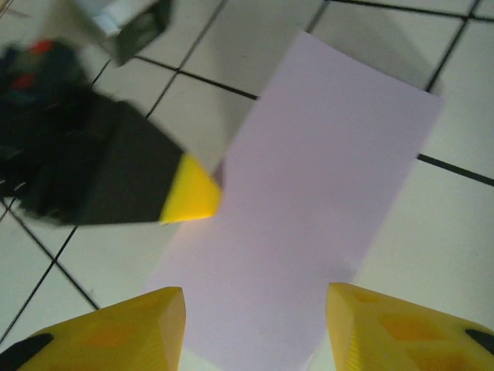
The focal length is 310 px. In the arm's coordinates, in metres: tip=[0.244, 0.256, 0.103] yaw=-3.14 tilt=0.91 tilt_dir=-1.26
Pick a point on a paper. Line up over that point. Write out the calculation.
Paper: pixel (323, 151)
Going straight down, the gripper lands at: (312, 307)
Offset right in the picture ≈ 0.016 m
Offset up in the picture ≈ 0.097 m
Picture right, in the arm's axes = (cos(yaw), sin(yaw)) = (cos(-3.14), sin(-3.14)) = (-1.000, -0.002)
Picture up, in the arm's axes = (-sin(yaw), cos(yaw)) = (0.002, -1.000)
Move = offset right × picture right + offset up × picture up = 0.016 × (-1.000, -0.002) + 0.097 × (0.002, -1.000) = (-0.016, -0.097) m
Goal = tip + move = (0.244, 0.256) + (-0.016, -0.097) = (0.228, 0.159) m
Length of the move = √((-0.016)² + (-0.097)²) = 0.098 m
Lined up before the move (within 0.02 m)? 0.098 ≥ 0.02, so no
